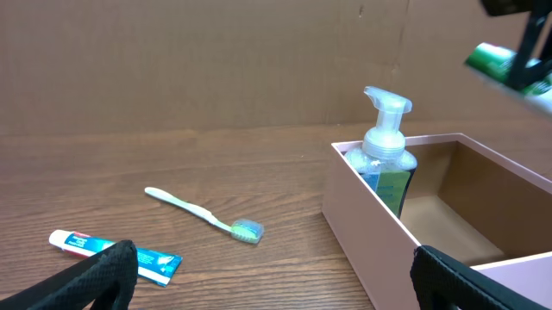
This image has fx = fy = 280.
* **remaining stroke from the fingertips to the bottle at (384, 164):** 0.193 m
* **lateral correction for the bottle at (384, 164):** Right
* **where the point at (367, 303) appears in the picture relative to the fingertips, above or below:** Below
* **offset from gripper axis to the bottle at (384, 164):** Right: 0.114 m / down: 0.066 m
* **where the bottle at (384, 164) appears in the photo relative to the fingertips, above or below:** Above
